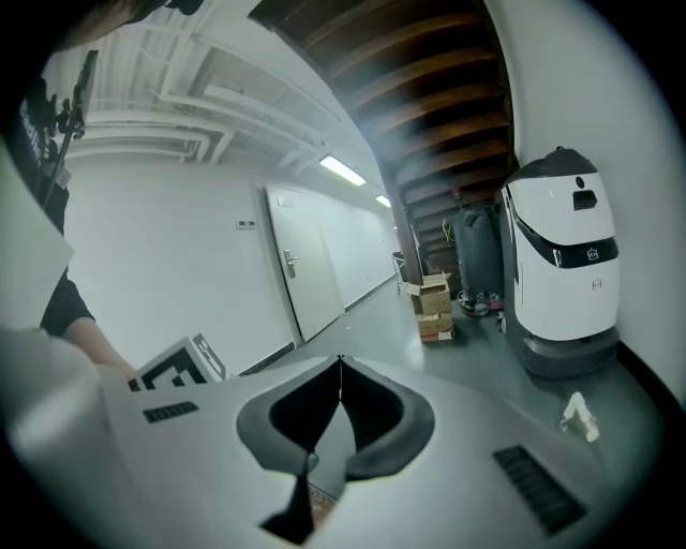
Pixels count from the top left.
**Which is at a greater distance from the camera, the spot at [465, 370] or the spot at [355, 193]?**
spot at [355, 193]

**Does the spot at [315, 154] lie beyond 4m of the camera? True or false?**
False.

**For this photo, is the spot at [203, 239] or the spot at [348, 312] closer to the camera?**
spot at [203, 239]

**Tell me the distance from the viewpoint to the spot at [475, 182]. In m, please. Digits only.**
1.23

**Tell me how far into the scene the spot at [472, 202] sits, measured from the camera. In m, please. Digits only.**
1.40

